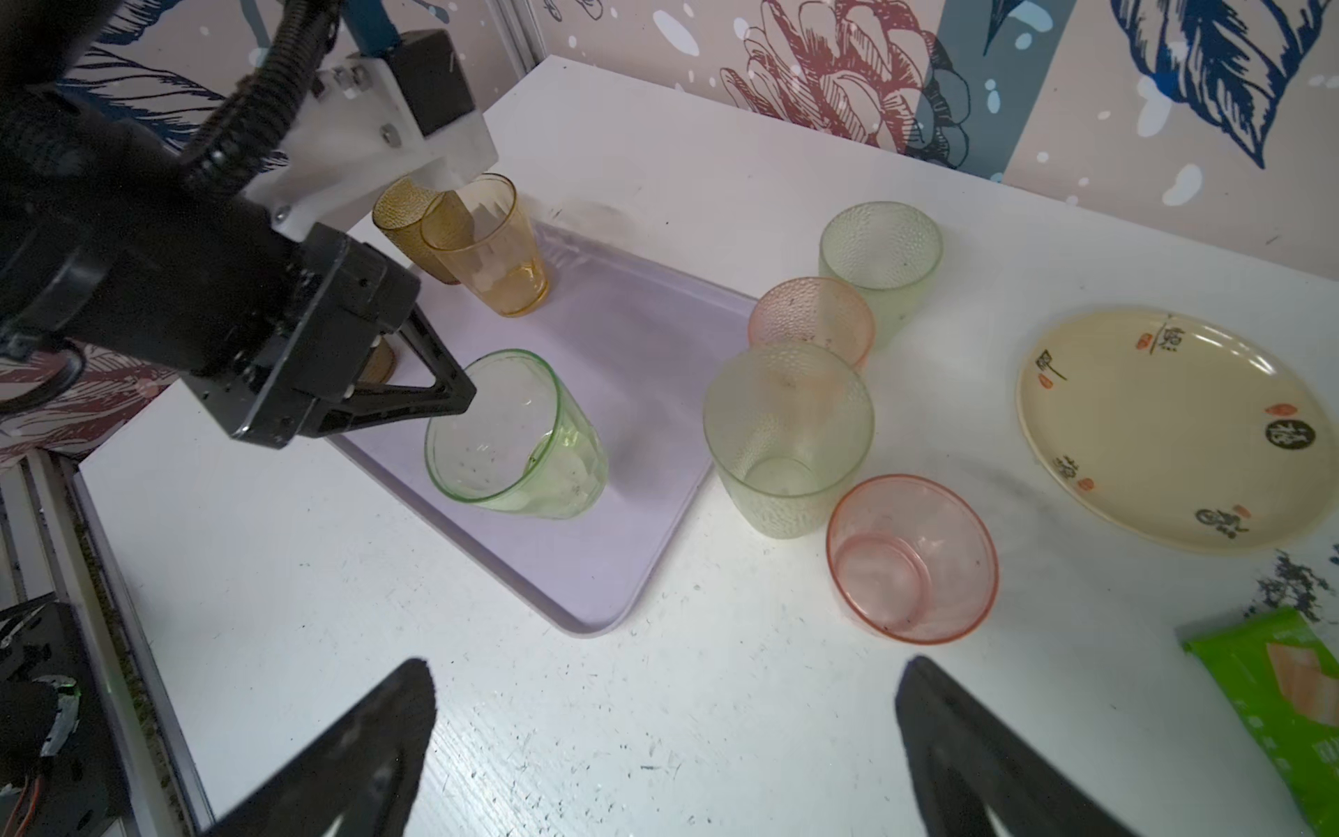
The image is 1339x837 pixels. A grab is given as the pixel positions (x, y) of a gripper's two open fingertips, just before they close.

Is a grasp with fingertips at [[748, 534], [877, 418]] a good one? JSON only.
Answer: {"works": true}

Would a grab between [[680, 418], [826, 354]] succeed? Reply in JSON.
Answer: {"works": false, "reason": "slips"}

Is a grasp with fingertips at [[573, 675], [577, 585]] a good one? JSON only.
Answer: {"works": true}

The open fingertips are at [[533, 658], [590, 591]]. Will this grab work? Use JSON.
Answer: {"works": true}

